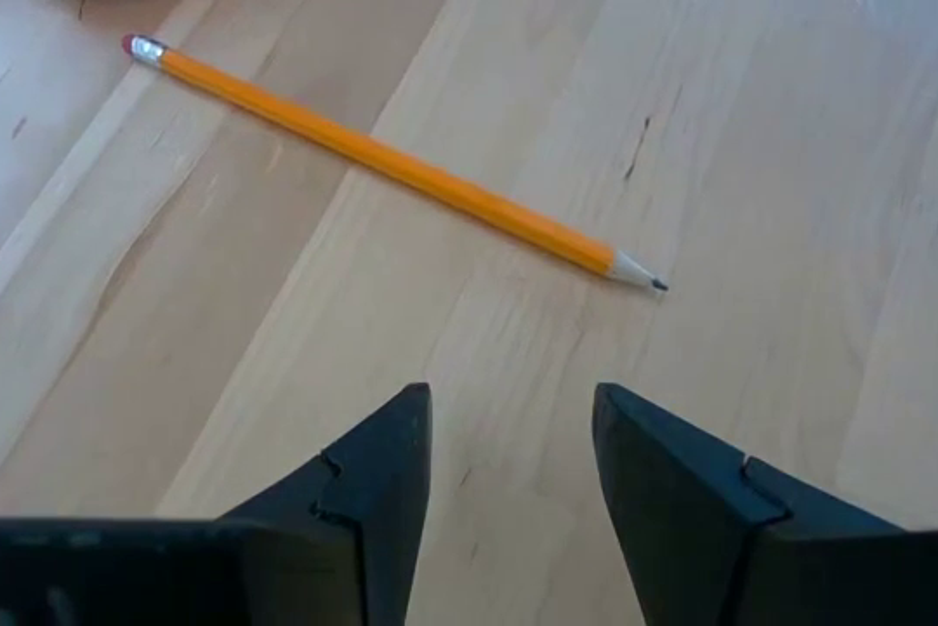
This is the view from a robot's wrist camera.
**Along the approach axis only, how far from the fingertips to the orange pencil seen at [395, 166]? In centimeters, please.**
6.8 cm

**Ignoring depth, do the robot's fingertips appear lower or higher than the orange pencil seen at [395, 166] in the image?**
Lower

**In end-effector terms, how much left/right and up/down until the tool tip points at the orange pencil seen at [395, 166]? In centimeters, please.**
Left 2.6 cm, then up 4.1 cm

